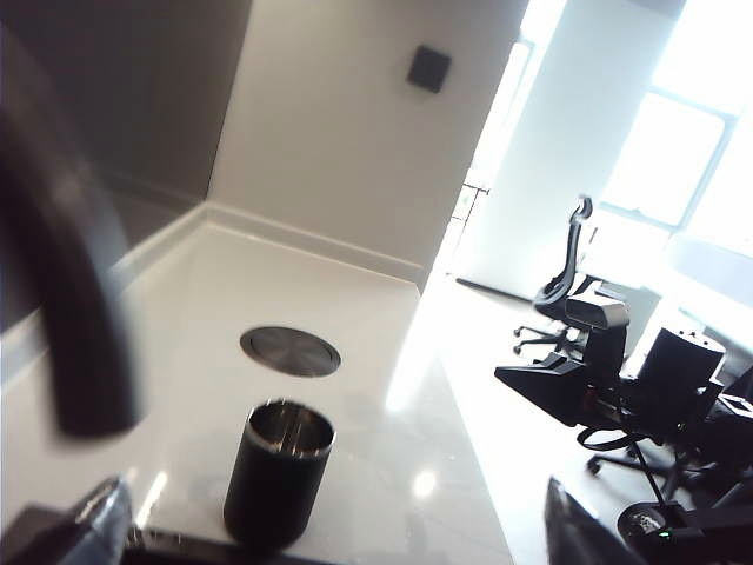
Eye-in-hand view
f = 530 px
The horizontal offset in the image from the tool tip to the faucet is 2.8 inches to the left.
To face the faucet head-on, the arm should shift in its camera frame up.
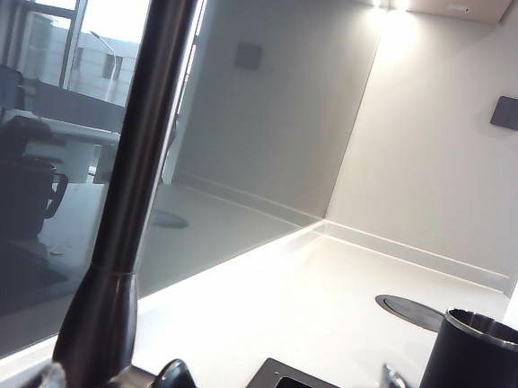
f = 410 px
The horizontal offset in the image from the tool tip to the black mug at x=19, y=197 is 5.4 inches to the left.
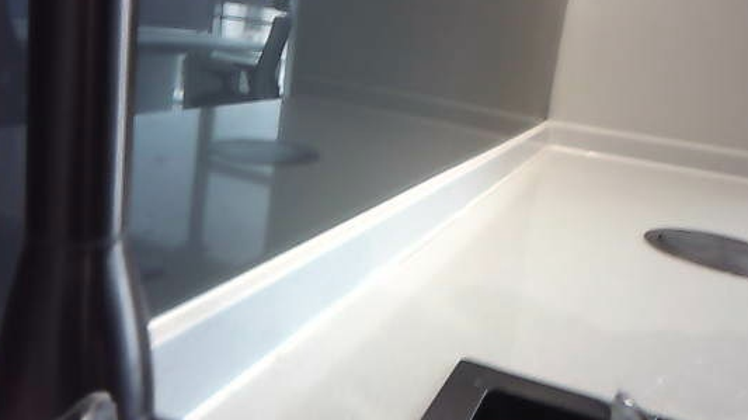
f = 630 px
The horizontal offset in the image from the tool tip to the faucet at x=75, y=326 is 3.1 inches to the left.
